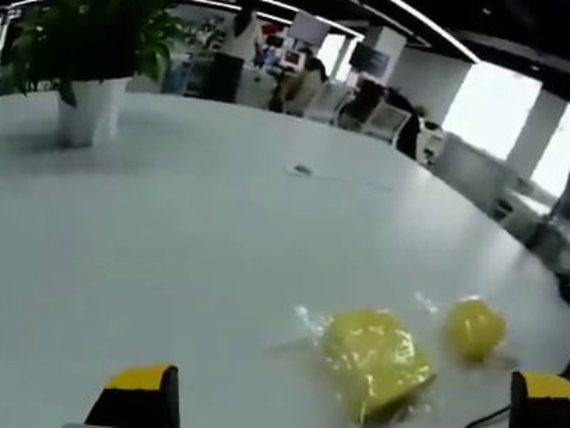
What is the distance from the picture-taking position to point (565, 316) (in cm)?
40.4

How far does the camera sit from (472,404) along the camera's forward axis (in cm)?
21.0

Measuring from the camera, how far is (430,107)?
5308 millimetres

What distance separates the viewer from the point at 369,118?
3.087 meters

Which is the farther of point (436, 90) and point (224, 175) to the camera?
point (436, 90)

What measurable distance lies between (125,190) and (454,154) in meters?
1.719

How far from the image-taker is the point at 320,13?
5966 mm

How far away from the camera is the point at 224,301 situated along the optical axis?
272mm

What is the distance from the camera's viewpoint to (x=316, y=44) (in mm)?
3194

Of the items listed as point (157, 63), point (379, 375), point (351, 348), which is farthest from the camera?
point (157, 63)

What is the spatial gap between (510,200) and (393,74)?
5.467 meters

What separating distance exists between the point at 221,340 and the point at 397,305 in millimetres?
216

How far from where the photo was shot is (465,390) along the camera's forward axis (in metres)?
0.226

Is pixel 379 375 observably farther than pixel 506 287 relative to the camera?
No

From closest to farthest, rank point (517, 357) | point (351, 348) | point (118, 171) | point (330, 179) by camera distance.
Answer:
point (351, 348) → point (517, 357) → point (118, 171) → point (330, 179)

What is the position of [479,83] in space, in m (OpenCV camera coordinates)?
(3.538, -2.618, 4.347)

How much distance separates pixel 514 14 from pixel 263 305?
14.424 feet

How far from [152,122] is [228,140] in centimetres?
20.6

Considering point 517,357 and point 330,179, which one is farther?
point 330,179

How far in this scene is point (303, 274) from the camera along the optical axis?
13.35 inches

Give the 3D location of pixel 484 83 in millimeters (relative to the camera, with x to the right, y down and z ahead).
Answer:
(3583, -2599, 4268)

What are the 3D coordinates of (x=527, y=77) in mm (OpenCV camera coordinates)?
(4061, -2578, 3496)

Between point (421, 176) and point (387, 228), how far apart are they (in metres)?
0.569
